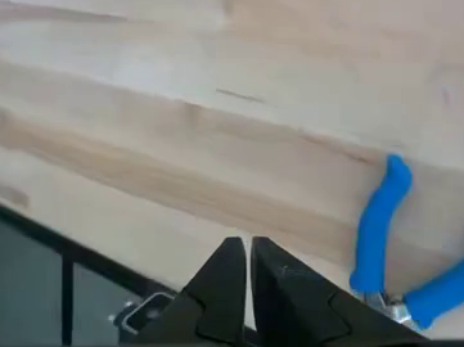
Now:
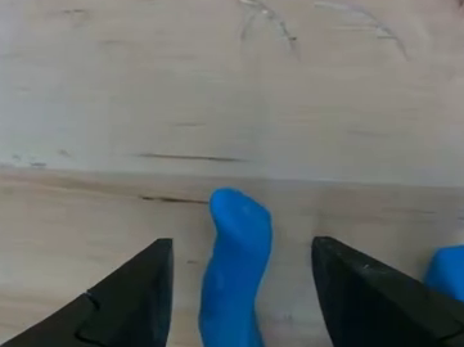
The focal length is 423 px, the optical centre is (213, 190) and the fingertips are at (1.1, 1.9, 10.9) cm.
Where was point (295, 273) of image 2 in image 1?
[420, 216]
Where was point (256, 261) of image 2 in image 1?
[400, 194]
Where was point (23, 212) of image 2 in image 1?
[283, 151]
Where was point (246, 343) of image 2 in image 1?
[379, 247]
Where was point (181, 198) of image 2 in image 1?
[368, 160]
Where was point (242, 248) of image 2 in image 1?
[396, 186]
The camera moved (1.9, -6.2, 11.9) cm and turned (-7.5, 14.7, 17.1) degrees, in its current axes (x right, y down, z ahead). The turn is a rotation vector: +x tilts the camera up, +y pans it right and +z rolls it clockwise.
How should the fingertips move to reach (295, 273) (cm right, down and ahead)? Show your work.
Same point in image 1: (420, 216)
Lens distortion: small
Corrected for the turn = (420, 216) rotated by (7.5, -14.7, -17.1) degrees = (291, 119)
Parallax in y = 119 − 273 = -154 px
Pixels from centre = 119 − 190 = -71 px
Depth = (focal length × move down − pixels from centre × move ahead) / parallax = (423 × (-6.2) − (-71) × 11.9) / (-154) = (-2622.6 − (-844.9)) / (-154) = -1777.7 / (-154) = 11.5 cm
Right of the camera = (x − centre x) × depth / focal length = (295 − 213) × 11.5 / 423 = 2.2 cm
Down from the camera = (y − centre y) × depth / focal length = (273 − 190) × 11.5 / 423 = 2.3 cm
Offset = (right, down, depth) − fingertips = (2.2, 2.3, 11.5) − (1.1, 1.9, 10.9) = (1.1, 0.4, 0.6) cm
Between the fingers? yes
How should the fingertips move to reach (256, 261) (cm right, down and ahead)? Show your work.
Same point in image 1: (400, 194)
Lens distortion: small
Corrected for the turn = (400, 194) rotated by (7.5, -14.7, -17.1) degrees = (270, 104)
Parallax in y = 104 − 261 = -157 px
Pixels from centre = 104 − 190 = -86 px
Depth = (focal length × move down − pixels from centre × move ahead) / parallax = (423 × (-6.2) − (-86) × 11.9) / (-157) = (-2622.6 − (-1023.4)) / (-157) = -1599.2 / (-157) = 10.2 cm
Right of the camera = (x − centre x) × depth / focal length = (256 − 213) × 10.2 / 423 = 1.0 cm
Down from the camera = (y − centre y) × depth / focal length = (261 − 190) × 10.2 / 423 = 1.7 cm
Offset = (right, down, depth) − fingertips = (1.0, 1.7, 10.2) − (1.1, 1.9, 10.9) = (-0.1, -0.2, -0.7) cm
Between the fingers? yes
